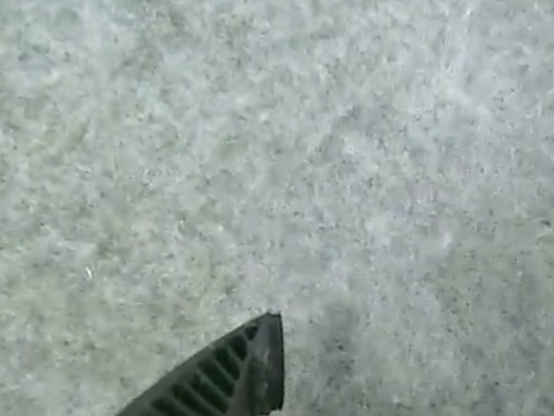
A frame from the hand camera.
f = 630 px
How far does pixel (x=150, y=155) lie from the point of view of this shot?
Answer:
around 16.0cm
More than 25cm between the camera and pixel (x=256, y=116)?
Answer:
nope
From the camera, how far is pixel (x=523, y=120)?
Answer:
around 17.4cm
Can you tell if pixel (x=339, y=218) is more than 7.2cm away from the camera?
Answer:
yep
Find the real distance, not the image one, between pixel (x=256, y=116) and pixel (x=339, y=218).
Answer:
around 3.4cm
